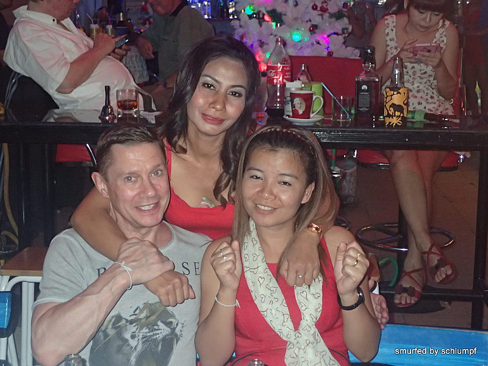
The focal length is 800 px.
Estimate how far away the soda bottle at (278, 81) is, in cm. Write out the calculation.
Endpoints: (278, 36), (278, 116)
Physical size ≈ 29.7 cm
Size in the image = 116 - 36 = 80 px
Distance from the camera = focal length * physical size / size in the image = 800 * 29.7 / 80 = 297.0 cm
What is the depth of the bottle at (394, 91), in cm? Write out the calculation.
Endpoints: (396, 56), (396, 126)
Physical size ≈ 24.0 cm
Size in the image = 126 - 56 = 70 px
Distance from the camera = focal length * physical size / size in the image = 800 * 24.0 / 70 = 274.3 cm
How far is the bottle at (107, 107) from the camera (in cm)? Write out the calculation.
Endpoints: (109, 86), (102, 123)
Physical size ≈ 13.1 cm
Size in the image = sqrt((109 - 102)^2 + (123 - 86)^2) = 38 px
Distance from the camera = focal length * physical size / size in the image = 800 * 13.1 / 38 = 275.8 cm
